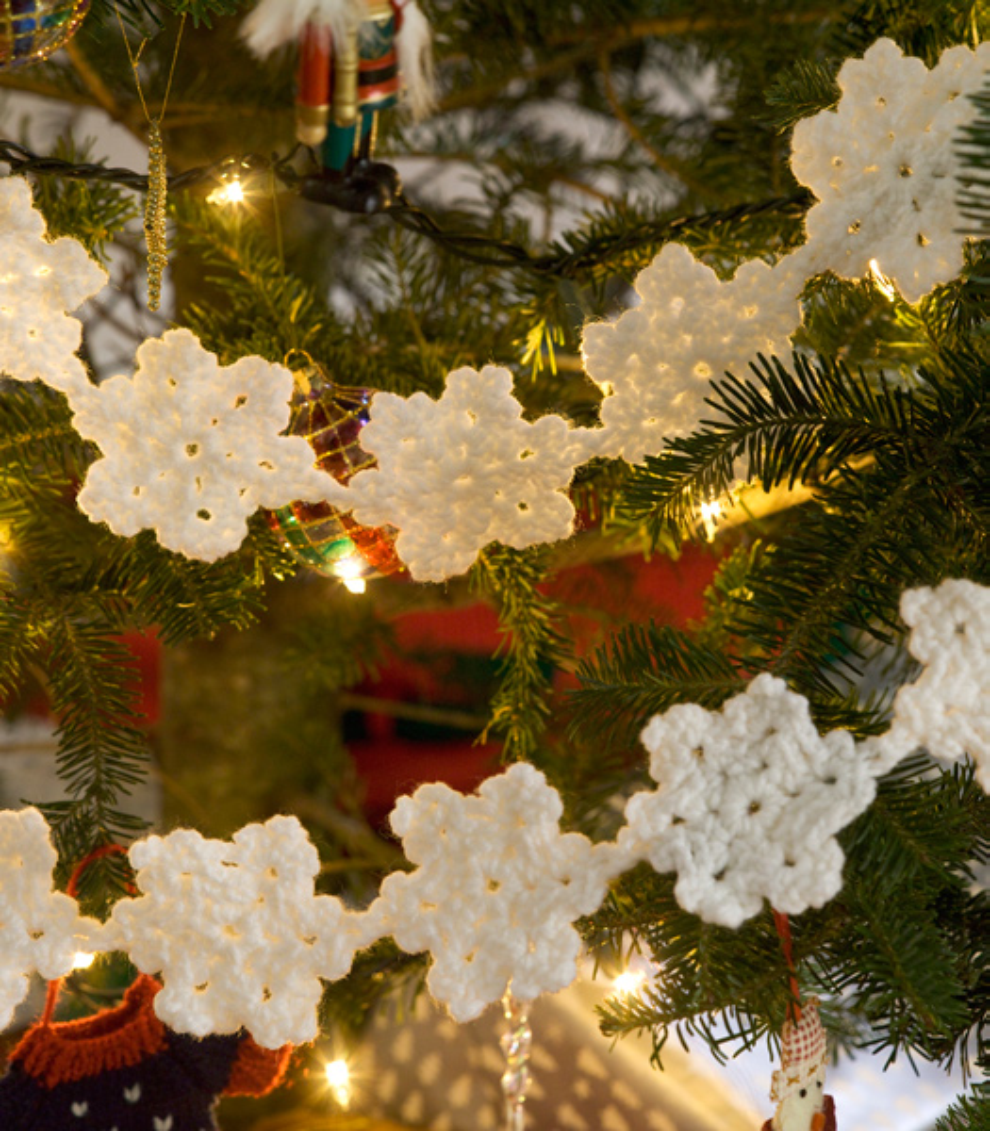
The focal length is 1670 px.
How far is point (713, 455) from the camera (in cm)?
54.5
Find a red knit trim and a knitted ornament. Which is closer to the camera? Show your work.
Red knit trim: pixel (95, 1041), depth ≈ 64.3 cm
Knitted ornament: pixel (747, 803), depth ≈ 49.9 cm
Depths: 49.9 < 64.3
Closer: knitted ornament
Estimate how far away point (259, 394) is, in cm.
55.7
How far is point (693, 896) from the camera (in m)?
0.492
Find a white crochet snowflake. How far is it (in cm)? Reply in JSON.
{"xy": [193, 447], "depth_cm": 56.7}
